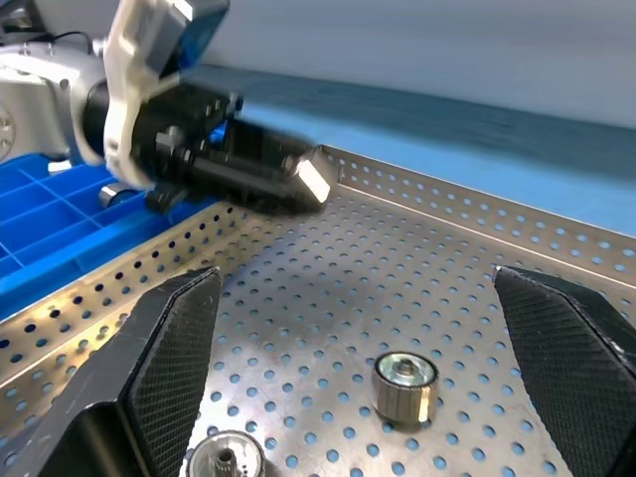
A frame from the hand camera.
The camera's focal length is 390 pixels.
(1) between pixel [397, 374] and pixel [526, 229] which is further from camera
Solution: It's pixel [526, 229].
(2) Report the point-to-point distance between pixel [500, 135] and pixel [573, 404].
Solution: Around 47.4 cm, point to point.
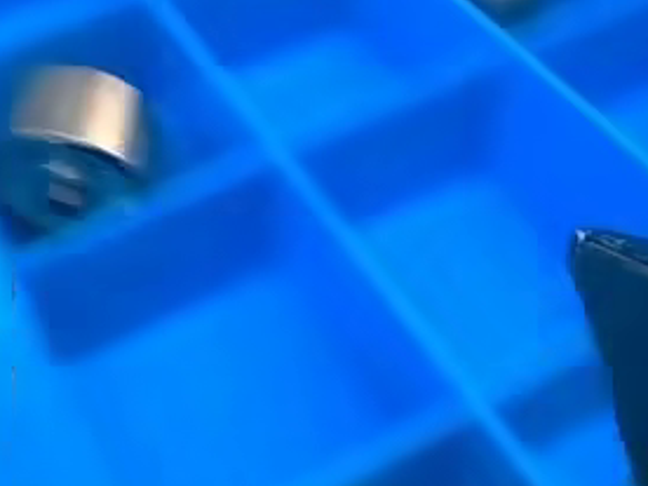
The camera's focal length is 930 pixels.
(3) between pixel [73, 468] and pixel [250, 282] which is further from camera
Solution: It's pixel [250, 282].
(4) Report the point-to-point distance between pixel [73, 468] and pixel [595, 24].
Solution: Around 13.5 cm, point to point.
